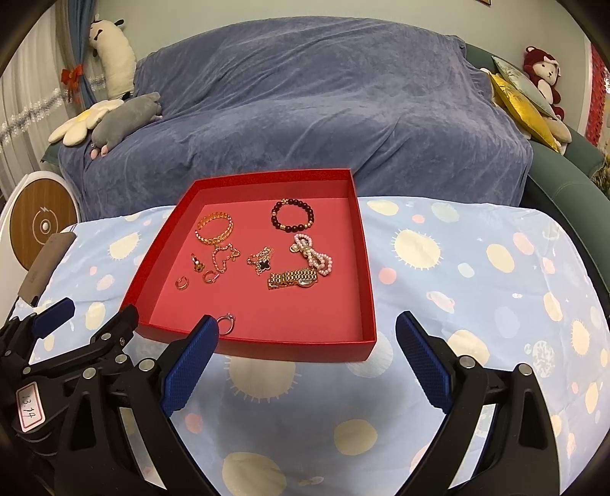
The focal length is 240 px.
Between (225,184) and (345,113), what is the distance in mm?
548

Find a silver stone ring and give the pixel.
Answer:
(228, 321)

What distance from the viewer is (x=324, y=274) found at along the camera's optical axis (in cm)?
24.9

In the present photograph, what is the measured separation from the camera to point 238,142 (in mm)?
683

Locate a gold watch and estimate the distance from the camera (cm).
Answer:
[292,279], 24.0 cm

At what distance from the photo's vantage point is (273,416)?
15.6cm

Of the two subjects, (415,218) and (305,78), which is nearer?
(415,218)

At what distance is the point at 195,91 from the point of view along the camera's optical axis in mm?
923

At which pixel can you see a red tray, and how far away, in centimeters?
(365, 276), 19.9 centimeters

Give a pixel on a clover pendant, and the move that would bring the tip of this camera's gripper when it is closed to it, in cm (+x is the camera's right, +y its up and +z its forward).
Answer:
(261,261), offset (-5.1, 2.0, 13.7)

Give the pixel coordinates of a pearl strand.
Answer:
(315, 254)

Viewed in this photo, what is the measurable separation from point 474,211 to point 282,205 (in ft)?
1.037

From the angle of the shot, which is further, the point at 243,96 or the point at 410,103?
the point at 243,96

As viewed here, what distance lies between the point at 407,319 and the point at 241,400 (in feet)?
0.517

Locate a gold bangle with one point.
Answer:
[214, 229]

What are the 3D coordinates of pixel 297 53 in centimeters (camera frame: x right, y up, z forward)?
(-3.8, 89.9, 81.3)

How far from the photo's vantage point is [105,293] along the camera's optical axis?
0.790ft

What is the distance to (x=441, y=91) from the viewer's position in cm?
78.1

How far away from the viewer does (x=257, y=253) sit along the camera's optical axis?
28.1cm

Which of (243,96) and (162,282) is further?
(243,96)

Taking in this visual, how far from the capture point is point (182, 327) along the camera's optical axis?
0.215 m

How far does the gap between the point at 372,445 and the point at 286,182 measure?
1.074 ft

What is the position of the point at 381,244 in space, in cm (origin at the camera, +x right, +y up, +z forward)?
(9.4, 0.4, 28.0)
